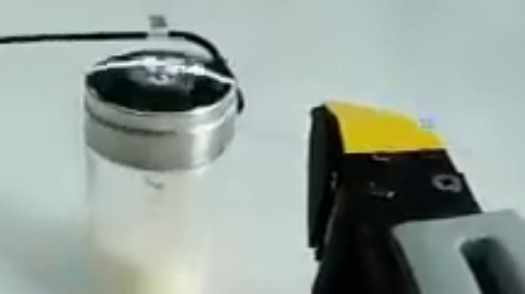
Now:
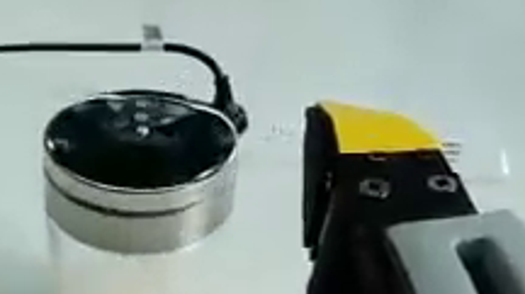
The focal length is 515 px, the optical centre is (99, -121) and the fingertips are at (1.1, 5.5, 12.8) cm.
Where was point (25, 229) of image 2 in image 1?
[41, 199]
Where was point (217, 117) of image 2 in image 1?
[222, 81]
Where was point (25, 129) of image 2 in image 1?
[43, 110]
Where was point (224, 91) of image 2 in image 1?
[225, 69]
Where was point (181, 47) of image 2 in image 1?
[184, 34]
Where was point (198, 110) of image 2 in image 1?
[205, 74]
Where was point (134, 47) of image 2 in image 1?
[141, 35]
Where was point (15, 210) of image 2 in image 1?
[33, 185]
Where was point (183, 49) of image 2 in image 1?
[187, 36]
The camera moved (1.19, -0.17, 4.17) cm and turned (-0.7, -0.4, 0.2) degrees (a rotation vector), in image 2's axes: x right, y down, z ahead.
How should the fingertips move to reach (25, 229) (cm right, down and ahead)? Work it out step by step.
In image 1: (41, 199)
Lens distortion: too large to triangulate
Depth ~ 22.3 cm
Right of the camera ~ -3.9 cm
Down from the camera ~ 18.5 cm
From the fingertips = (right, down, depth) - fingertips = (-3.9, 18.5, 22.3) - (1.1, 5.5, 12.8) = (-5.0, 13.0, 9.5) cm
Would closing now pinch that exact spot? no
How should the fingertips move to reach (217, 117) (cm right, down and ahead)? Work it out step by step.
In image 1: (222, 81)
Lens distortion: too large to triangulate
Depth ~ 13.4 cm
Right of the camera ~ 3.4 cm
Down from the camera ~ 6.9 cm
From the fingertips = (right, down, depth) - fingertips = (3.4, 6.9, 13.4) - (1.1, 5.5, 12.8) = (2.3, 1.4, 0.6) cm
Would closing now pinch that exact spot? maybe
